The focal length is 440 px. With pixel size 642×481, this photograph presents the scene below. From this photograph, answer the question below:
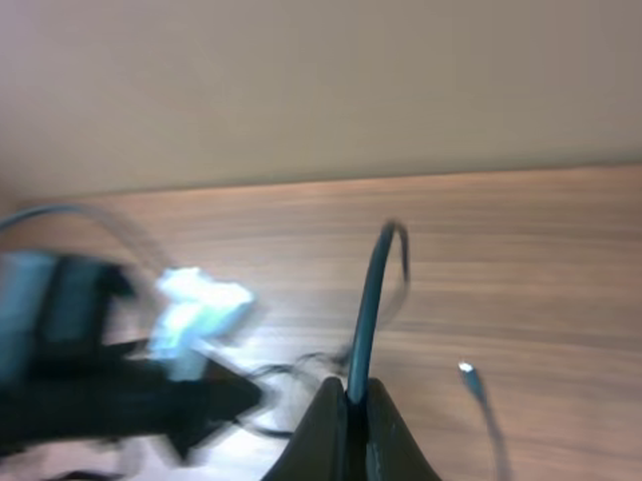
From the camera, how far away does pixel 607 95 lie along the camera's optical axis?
444 millimetres

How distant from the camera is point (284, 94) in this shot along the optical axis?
54.5 centimetres

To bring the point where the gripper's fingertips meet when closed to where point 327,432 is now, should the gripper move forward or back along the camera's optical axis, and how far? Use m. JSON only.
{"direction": "back", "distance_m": 0.027}

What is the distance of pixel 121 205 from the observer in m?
0.804

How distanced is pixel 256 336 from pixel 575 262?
0.391 metres

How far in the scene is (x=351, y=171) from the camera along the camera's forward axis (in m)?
0.645

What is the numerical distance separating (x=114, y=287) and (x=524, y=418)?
378 millimetres

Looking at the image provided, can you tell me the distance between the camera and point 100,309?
29.4 cm

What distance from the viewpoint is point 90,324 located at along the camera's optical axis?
0.289 meters

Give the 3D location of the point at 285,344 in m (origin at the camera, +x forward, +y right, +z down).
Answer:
(0.539, -0.042, 0.127)

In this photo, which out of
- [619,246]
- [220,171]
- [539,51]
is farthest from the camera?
[220,171]

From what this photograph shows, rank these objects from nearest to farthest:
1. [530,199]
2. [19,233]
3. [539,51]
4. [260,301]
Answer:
[539,51] → [530,199] → [260,301] → [19,233]

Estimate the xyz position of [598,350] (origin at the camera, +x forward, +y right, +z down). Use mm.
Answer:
(410, 277, 110)

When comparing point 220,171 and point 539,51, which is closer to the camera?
point 539,51

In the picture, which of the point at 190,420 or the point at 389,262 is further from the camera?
the point at 389,262

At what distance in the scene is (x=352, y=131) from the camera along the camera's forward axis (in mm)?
574

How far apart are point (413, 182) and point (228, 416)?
15.33 inches

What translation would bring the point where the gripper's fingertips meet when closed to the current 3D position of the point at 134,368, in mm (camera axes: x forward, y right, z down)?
(222, -138, 56)

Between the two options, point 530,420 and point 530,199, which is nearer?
point 530,420

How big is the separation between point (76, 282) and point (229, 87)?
0.349 meters

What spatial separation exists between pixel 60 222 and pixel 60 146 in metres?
0.168

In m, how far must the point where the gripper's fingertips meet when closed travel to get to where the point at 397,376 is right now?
0.399

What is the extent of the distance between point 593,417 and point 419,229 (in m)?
0.281

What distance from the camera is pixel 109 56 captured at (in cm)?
55.2

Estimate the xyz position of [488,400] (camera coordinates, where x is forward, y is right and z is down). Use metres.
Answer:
(0.423, 0.169, 0.161)

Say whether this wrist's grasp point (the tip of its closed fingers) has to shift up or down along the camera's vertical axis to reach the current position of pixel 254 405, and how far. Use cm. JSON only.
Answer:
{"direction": "down", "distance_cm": 11.2}

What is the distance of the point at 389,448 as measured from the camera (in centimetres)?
6.2
